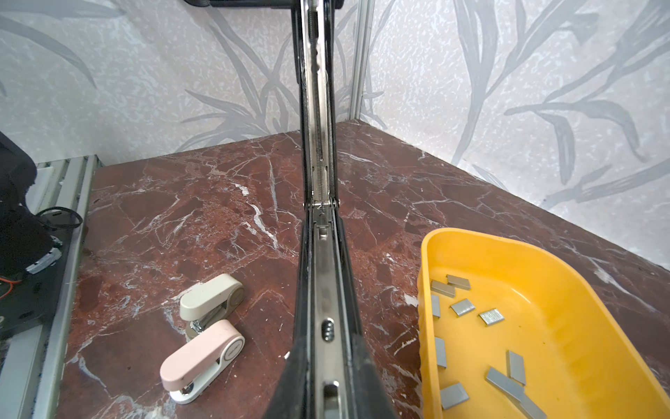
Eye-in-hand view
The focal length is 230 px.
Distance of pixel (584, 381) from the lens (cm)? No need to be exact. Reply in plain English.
The depth is 22 centimeters.
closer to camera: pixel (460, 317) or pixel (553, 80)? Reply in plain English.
The nearer one is pixel (460, 317).
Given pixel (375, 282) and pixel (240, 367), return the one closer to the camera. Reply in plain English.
Pixel (240, 367).
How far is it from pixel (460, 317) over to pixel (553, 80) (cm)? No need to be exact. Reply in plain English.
The distance is about 45 centimeters.
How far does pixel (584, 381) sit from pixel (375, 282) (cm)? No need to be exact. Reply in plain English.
~21 centimeters
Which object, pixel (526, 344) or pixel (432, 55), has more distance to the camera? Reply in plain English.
Pixel (432, 55) is farther.
